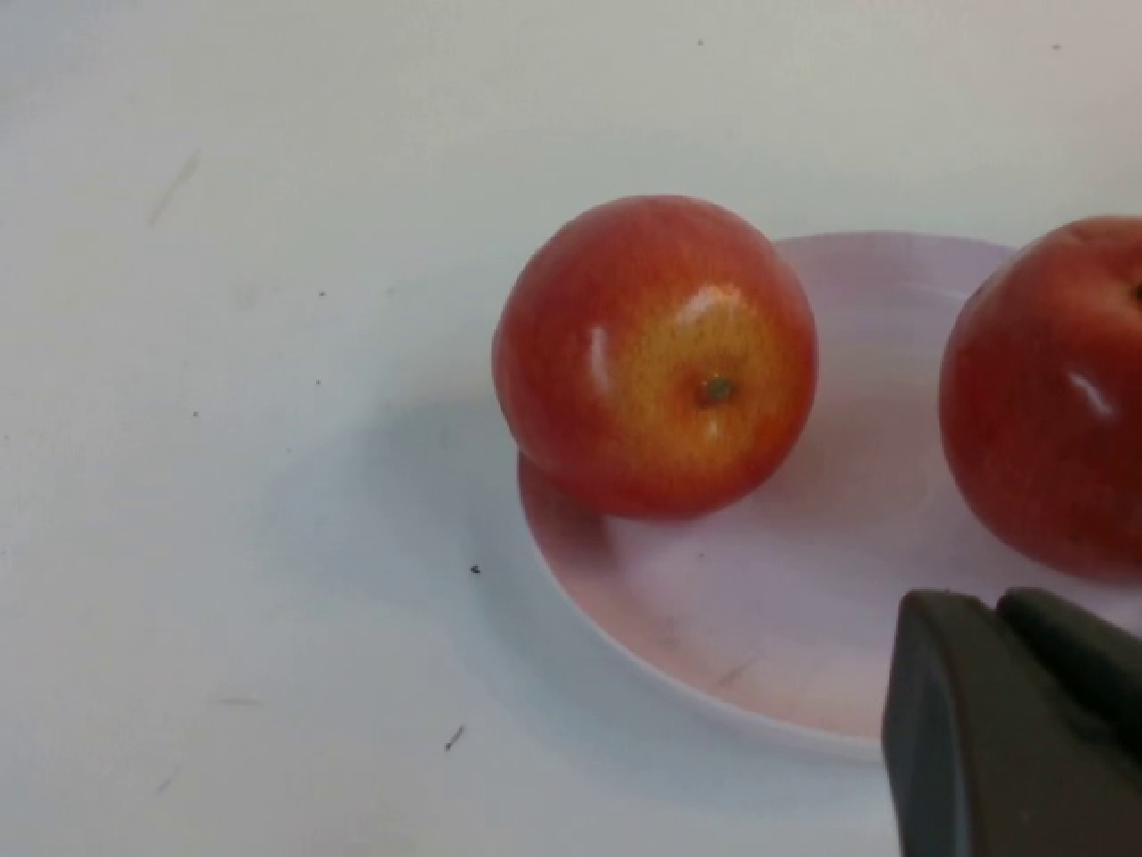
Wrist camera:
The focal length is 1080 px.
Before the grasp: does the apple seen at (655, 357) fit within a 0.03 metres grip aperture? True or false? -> False
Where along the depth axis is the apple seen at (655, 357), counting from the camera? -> It's about 0.224 metres away.
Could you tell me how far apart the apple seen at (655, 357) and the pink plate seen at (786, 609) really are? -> About 0.081 metres apart.
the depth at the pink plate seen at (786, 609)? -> It's about 0.267 metres away.
